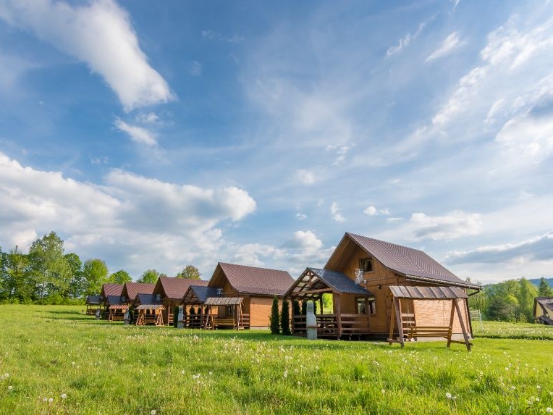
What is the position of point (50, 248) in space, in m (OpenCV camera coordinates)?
(-46.79, 8.68, 74.67)

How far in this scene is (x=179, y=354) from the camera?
10150 mm

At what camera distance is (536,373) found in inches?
284

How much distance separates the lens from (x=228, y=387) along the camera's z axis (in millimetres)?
6661

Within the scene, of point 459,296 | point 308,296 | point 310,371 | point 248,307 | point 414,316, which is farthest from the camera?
point 248,307

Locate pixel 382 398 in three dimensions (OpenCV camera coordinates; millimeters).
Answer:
(1626, 2948, 5698)

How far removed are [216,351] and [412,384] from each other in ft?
17.8

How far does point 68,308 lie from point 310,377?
230 ft

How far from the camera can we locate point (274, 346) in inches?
495

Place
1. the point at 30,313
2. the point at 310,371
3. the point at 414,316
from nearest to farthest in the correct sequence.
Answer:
1. the point at 310,371
2. the point at 414,316
3. the point at 30,313

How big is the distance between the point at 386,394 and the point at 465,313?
2258 centimetres

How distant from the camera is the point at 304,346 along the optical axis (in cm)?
1338

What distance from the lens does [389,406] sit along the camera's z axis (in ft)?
17.7

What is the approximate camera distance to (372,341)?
20749 mm

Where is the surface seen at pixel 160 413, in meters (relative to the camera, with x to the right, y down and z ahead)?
(-1.72, 3.05, 5.38)

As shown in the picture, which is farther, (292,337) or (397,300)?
(292,337)

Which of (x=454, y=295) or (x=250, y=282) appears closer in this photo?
(x=454, y=295)

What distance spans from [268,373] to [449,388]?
3252mm

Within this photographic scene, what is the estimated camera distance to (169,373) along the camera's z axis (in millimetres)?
7701

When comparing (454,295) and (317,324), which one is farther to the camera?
(317,324)

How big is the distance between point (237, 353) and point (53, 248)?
7959 centimetres

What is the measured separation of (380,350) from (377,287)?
455 inches

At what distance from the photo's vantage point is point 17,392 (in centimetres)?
638
